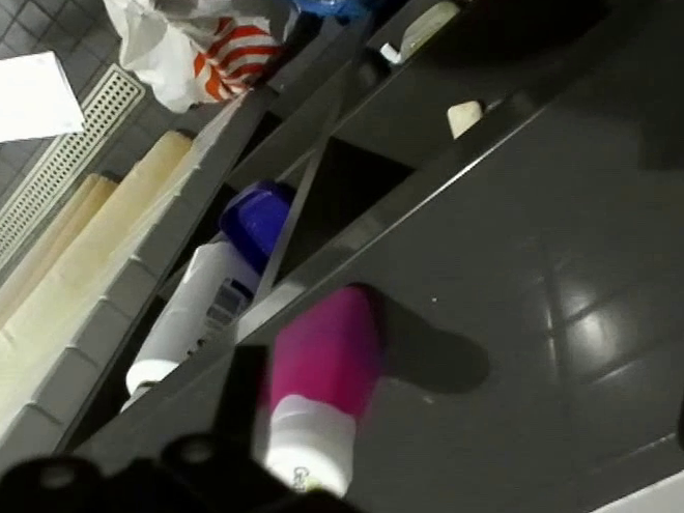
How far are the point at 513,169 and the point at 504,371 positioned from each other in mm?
108

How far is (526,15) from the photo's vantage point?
1.872 ft

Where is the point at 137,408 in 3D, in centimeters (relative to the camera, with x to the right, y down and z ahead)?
(-12.7, 9.5, 46.7)

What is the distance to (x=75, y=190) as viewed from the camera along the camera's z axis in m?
1.518

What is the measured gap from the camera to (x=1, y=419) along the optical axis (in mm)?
645

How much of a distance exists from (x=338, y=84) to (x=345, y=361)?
24.78 inches

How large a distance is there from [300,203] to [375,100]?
0.417 ft

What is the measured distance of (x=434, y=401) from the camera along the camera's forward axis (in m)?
0.390

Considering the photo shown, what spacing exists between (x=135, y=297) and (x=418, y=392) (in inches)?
18.40

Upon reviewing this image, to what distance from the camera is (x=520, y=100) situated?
324 millimetres

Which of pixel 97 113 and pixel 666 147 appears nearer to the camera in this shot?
pixel 666 147

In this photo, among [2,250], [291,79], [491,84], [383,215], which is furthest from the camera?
[2,250]

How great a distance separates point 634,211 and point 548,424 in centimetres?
12.7

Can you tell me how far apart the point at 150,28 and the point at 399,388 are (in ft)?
2.840

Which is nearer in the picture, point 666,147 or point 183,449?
point 183,449

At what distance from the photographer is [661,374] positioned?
0.366 m

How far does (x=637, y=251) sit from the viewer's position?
332 mm

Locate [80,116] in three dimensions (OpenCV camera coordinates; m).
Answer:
(-0.481, -0.256, 1.410)

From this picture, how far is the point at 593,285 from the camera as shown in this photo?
0.344 meters

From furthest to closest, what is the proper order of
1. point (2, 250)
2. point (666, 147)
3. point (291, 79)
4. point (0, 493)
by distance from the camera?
1. point (2, 250)
2. point (291, 79)
3. point (666, 147)
4. point (0, 493)

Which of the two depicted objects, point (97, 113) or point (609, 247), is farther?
point (97, 113)

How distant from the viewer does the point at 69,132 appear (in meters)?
1.429

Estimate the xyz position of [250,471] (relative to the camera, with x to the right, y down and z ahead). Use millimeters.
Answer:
(-13, 31, 108)
